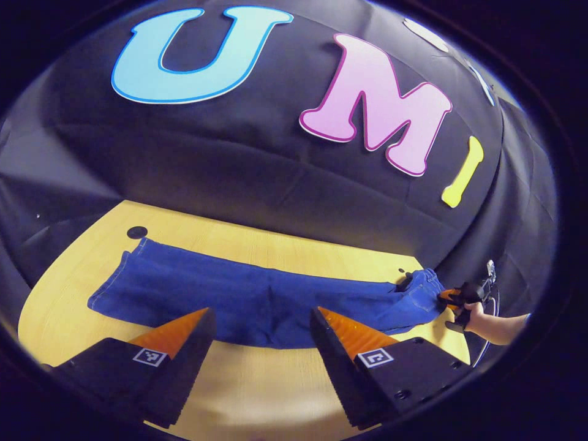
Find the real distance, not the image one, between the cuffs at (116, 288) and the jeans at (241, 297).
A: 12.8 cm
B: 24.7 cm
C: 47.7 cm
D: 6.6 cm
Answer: B
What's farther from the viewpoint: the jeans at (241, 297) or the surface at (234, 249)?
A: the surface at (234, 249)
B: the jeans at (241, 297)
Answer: A
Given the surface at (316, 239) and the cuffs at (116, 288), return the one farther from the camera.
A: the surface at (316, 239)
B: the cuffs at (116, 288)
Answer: A
